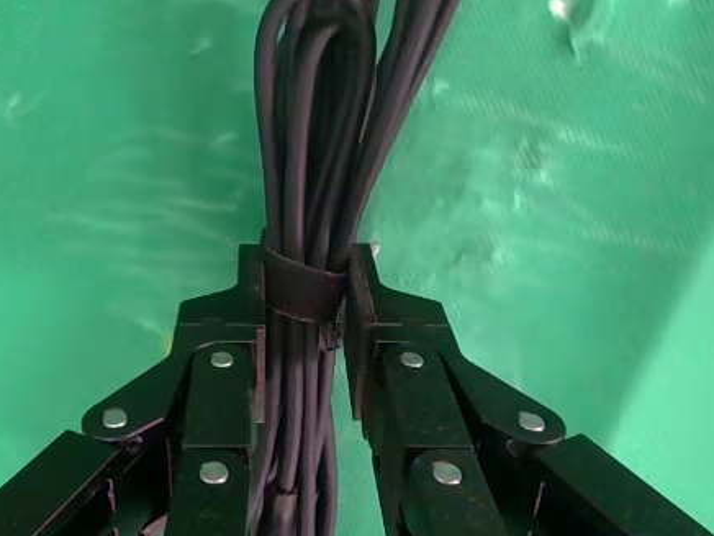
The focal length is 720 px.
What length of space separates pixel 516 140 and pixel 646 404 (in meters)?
0.083

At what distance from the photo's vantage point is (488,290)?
0.198m

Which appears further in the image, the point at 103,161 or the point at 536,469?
the point at 103,161

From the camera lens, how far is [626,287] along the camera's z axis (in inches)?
7.89

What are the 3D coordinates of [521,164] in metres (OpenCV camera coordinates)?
(0.042, -0.027, 0.190)

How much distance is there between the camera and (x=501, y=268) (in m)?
0.197

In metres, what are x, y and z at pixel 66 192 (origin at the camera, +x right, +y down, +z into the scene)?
(-0.077, -0.020, 0.181)

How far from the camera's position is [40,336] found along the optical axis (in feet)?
0.624

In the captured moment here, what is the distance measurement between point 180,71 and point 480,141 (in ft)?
0.258

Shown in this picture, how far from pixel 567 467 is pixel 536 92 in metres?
0.111

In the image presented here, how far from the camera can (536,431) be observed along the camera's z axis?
111mm

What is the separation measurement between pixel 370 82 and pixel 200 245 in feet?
0.219

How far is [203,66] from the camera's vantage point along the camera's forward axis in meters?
0.175

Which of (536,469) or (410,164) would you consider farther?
(410,164)

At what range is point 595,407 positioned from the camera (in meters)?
0.208

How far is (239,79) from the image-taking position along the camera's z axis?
17.6 cm
